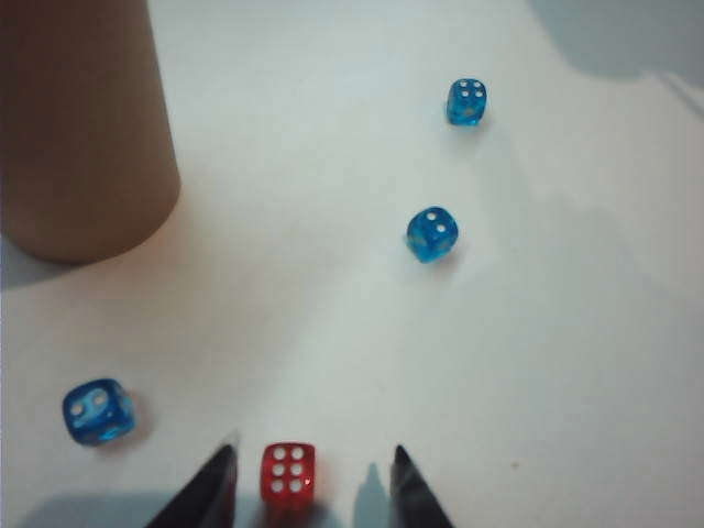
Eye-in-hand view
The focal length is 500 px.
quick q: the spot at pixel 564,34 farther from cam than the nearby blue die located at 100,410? yes
